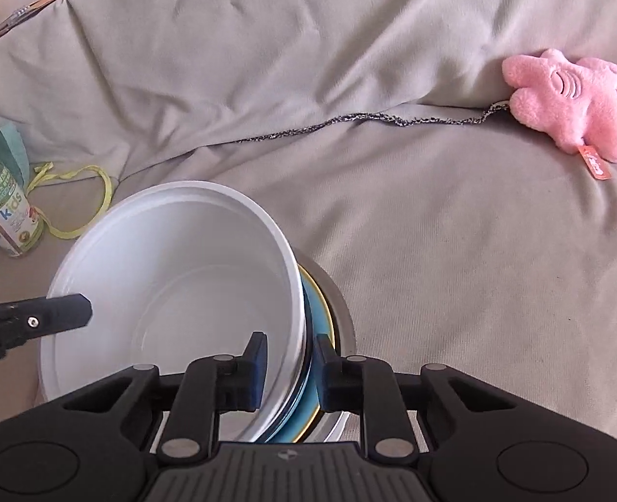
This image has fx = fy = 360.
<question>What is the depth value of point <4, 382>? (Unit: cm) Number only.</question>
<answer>30.2</answer>
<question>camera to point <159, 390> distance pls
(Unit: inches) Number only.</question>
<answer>3.3</answer>
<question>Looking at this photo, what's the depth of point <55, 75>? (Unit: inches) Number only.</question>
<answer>16.2</answer>
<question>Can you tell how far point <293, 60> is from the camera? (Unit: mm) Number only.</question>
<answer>410</answer>
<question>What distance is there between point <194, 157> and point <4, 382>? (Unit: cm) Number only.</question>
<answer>38.4</answer>
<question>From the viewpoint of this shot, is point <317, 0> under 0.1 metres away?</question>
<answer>nope</answer>
